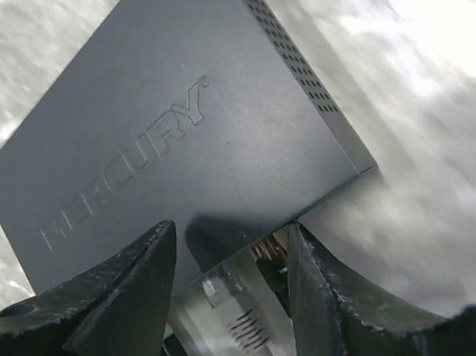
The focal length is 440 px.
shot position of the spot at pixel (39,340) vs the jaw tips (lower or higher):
lower
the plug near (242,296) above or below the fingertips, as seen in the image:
below
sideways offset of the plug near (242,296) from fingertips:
right: 0.004m
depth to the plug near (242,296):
0.176m
